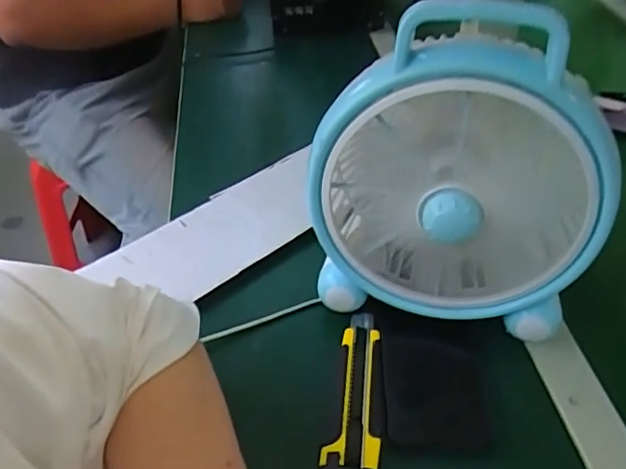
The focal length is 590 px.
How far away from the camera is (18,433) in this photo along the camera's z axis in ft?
0.878

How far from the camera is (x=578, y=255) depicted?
419 millimetres

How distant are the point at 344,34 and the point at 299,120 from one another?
18.0 centimetres

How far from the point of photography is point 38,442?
0.920 ft

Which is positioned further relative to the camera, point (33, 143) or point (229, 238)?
point (33, 143)

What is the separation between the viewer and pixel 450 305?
1.557 feet

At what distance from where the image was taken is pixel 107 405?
0.323 metres

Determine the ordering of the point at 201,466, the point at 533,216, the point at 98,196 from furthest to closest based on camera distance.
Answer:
1. the point at 98,196
2. the point at 533,216
3. the point at 201,466

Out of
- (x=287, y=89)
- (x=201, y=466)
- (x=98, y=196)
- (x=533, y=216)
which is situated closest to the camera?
(x=201, y=466)

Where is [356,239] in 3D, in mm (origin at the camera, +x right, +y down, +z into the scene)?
(38, 4, 517)

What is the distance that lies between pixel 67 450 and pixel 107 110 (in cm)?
87.6

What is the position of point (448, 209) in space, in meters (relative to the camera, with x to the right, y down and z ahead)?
(0.089, -0.017, 0.391)

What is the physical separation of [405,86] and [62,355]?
0.833ft

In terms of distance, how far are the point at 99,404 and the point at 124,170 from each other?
80.5 cm

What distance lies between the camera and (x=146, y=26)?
0.999 m

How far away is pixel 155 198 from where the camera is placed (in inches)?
42.18

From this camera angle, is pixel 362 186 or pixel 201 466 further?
pixel 362 186

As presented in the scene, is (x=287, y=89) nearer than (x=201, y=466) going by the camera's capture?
No

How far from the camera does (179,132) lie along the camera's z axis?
47.70 inches

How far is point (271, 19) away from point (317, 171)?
1.760ft

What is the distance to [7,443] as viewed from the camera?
0.264 metres

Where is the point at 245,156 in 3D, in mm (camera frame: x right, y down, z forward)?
(-138, -161, 1208)

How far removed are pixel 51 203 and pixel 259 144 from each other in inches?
20.23
